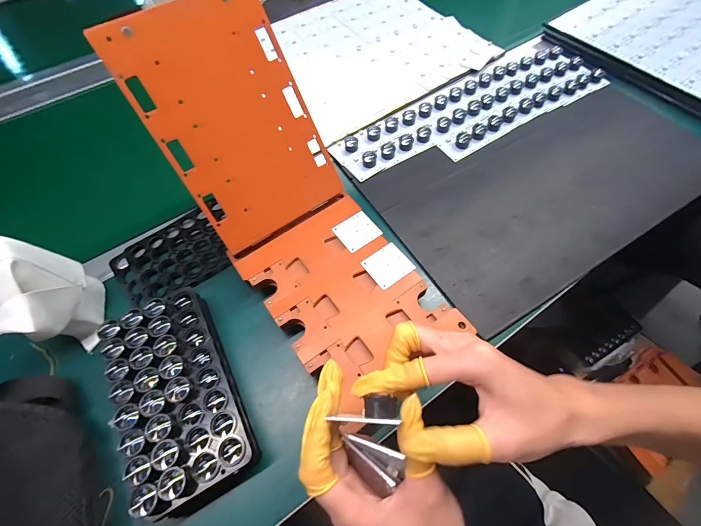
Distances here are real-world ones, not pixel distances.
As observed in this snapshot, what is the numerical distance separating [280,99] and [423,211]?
9.02 inches

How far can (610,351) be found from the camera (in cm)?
84.2

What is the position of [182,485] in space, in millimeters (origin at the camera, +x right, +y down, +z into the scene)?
(-138, 184, 269)

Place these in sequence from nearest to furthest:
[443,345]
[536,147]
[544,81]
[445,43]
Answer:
1. [443,345]
2. [536,147]
3. [544,81]
4. [445,43]

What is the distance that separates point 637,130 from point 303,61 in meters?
0.576

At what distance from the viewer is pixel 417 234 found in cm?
43.4

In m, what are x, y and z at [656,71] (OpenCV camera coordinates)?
(0.508, -0.317, 0.541)

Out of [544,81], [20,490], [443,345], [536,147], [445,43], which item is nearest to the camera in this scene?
[443,345]

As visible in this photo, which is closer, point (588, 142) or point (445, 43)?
point (588, 142)

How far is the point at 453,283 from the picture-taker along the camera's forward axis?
0.401 metres

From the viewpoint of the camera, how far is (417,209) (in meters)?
0.453

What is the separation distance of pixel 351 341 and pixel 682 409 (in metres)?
0.270

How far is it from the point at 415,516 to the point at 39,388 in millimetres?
390

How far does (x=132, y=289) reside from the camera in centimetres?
41.0

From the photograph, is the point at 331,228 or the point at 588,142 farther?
the point at 588,142

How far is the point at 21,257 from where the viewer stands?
31.3 centimetres

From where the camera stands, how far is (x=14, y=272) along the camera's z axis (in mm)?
302

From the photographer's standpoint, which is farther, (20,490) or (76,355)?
(76,355)

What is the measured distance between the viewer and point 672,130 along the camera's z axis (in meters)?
0.504

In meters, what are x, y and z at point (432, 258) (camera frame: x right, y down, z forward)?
(0.105, -0.006, 0.418)

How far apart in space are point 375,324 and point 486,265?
0.551 ft

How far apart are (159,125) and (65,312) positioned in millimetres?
219

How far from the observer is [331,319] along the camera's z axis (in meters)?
0.352
